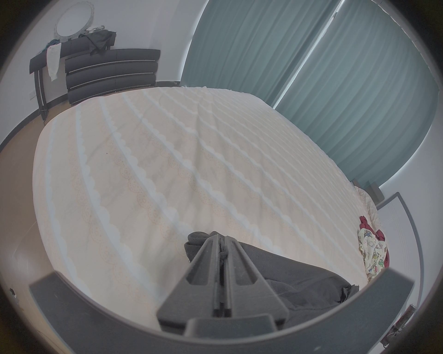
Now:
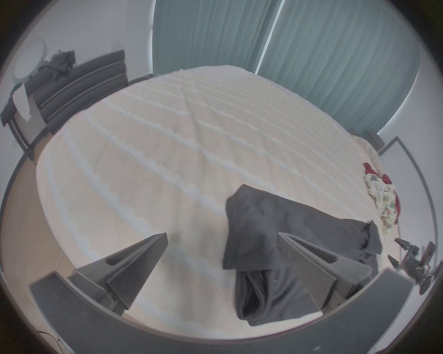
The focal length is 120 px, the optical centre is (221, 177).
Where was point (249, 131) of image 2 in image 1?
[250, 165]
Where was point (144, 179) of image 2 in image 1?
[129, 188]
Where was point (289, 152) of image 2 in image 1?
[285, 196]
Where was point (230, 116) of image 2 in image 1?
[235, 146]
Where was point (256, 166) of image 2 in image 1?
[246, 205]
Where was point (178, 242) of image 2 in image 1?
[142, 263]
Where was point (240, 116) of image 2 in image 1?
[246, 148]
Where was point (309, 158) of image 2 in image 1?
[304, 206]
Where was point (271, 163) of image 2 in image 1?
[263, 205]
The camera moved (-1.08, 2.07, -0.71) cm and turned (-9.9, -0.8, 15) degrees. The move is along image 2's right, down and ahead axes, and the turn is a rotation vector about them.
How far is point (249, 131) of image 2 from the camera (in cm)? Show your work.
In image 1: (250, 165)
Lens distortion: small
With the camera's turn undone = (250, 165) rotated by (9.9, 0.8, -15) degrees = (246, 136)
Disparity in y = 136 - 131 = 5 px, too small to triangulate
Depth ≈ 28.2 cm
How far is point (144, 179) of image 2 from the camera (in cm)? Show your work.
In image 1: (129, 188)
Lens distortion: too large to triangulate
Depth ≈ 15.9 cm
